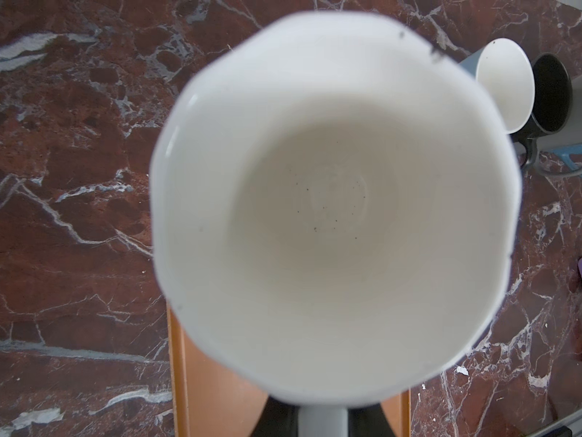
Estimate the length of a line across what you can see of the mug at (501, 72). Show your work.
Real size ≈ 8.0 cm
Edge pixels: (484, 47), (530, 114)
Size in pixels = √((530 − 484)² + (114 − 47)²) = 81 px
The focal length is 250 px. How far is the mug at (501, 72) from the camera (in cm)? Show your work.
Depth = focal length × real size ÷ size in pixels = 250 × 8.0 ÷ 81 = 24.7 cm
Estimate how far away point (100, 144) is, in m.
0.22
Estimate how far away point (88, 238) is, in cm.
21.7
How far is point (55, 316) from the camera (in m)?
0.21
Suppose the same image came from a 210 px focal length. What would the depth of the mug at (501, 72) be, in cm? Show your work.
Depth = focal length × real size ÷ size in pixels = 210 × 8.0 ÷ 81 = 20.7 cm
